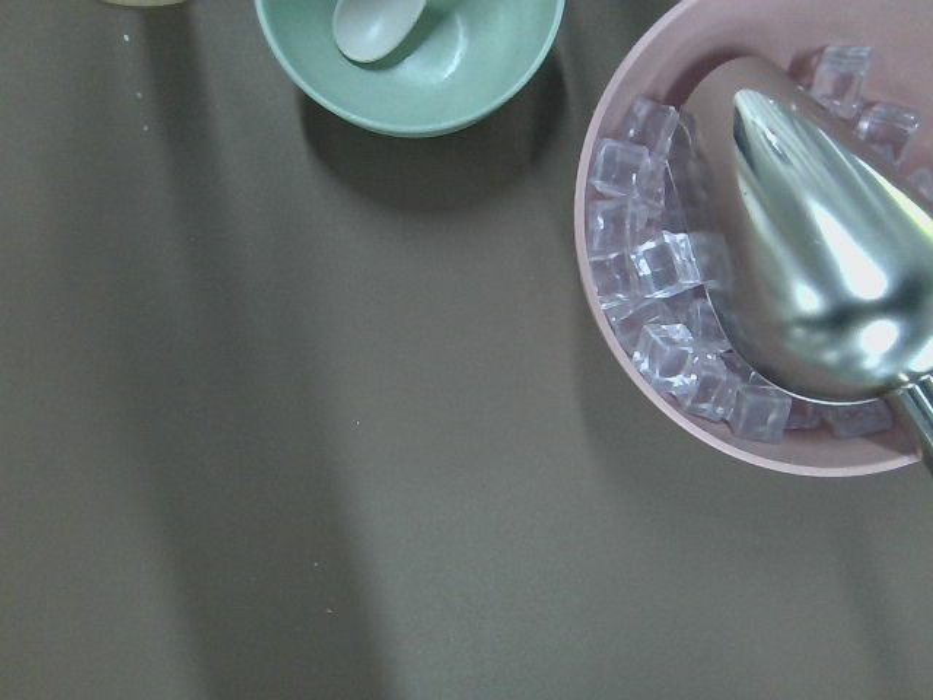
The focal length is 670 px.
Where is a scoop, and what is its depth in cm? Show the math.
Pixel: (814, 236)
Opposite edges: (741, 354), (901, 180)
Span in the image = √((901 − 741)² + (354 − 180)²) = 236 px
True span ≈ 9.0 cm
Depth = focal length × true span ÷ span in the image = 670 × 9.0 ÷ 236 = 25.6 cm
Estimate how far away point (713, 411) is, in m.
0.289
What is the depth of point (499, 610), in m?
0.347
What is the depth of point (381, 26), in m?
0.337
